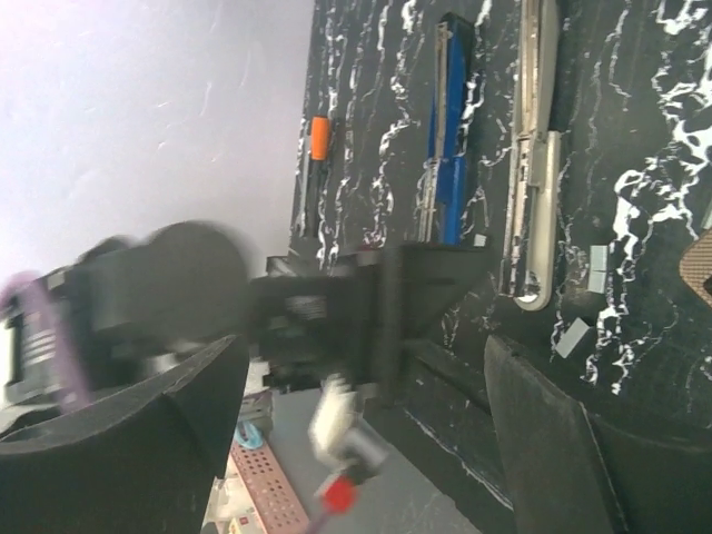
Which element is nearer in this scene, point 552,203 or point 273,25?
point 552,203

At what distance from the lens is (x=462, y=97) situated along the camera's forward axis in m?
0.488

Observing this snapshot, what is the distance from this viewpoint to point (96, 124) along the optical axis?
700 mm

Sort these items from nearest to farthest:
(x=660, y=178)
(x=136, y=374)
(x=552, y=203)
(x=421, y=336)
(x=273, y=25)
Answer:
(x=136, y=374) → (x=421, y=336) → (x=660, y=178) → (x=552, y=203) → (x=273, y=25)

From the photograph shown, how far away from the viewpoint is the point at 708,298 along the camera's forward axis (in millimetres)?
265

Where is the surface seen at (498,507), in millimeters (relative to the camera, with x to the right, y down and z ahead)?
(139, 234, 459)

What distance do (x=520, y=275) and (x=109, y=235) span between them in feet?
2.024

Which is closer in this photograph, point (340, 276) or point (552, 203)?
point (340, 276)

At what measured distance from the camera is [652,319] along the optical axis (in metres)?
0.336

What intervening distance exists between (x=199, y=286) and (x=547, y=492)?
0.569 ft

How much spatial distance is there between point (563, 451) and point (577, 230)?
13.51 inches

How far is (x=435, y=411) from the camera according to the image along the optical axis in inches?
21.24

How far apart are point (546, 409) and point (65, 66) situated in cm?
77.7

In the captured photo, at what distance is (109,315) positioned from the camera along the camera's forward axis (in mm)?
212

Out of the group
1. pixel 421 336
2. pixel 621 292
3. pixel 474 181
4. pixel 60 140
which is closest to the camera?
pixel 421 336

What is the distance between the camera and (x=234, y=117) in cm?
79.1

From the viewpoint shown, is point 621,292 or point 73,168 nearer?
point 621,292

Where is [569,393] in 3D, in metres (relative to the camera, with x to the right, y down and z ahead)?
(0.038, 0.022, 0.084)

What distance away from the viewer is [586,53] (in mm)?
375

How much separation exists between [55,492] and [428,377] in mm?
511

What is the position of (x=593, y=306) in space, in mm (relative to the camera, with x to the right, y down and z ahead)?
(188, 31, 374)

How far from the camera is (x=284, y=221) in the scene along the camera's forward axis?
0.888 meters

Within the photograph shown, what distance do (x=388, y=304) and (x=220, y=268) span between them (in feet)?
0.360
